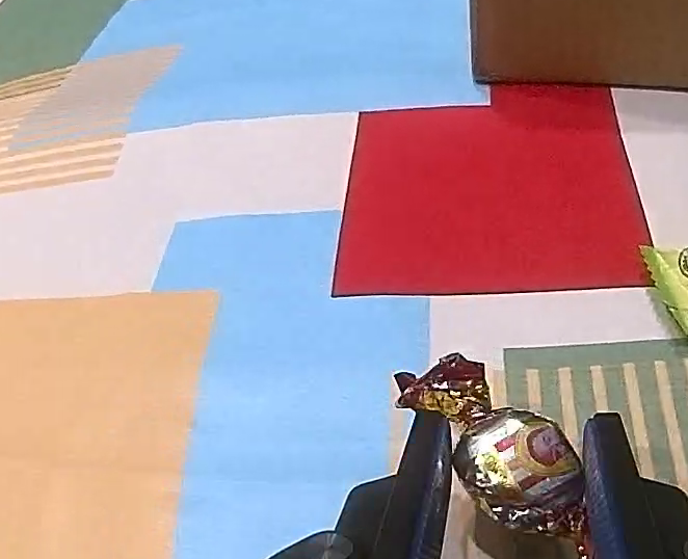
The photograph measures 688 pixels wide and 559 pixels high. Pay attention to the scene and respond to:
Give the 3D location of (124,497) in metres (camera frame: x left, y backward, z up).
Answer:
(0.061, -0.158, -0.056)

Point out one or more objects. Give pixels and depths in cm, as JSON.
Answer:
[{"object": "foil-twisted candy", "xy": [520, 468], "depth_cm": 11.0}]

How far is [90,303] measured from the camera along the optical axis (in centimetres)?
20.3

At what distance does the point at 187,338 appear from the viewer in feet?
0.612

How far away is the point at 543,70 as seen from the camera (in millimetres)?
221

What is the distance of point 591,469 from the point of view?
0.099m

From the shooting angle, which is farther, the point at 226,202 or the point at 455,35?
the point at 455,35

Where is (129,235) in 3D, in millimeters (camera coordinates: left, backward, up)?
(78, -220, 15)

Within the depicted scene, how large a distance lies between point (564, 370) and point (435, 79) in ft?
0.451

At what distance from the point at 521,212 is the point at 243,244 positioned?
0.089 meters

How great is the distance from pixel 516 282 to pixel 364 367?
0.049m

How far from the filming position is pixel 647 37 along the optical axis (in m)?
0.199

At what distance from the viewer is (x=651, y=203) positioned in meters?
0.185

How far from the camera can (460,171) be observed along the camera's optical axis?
0.208 metres

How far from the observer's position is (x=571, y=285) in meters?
0.172

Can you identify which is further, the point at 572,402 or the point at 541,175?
the point at 541,175

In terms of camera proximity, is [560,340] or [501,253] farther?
[501,253]

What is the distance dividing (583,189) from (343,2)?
176 millimetres
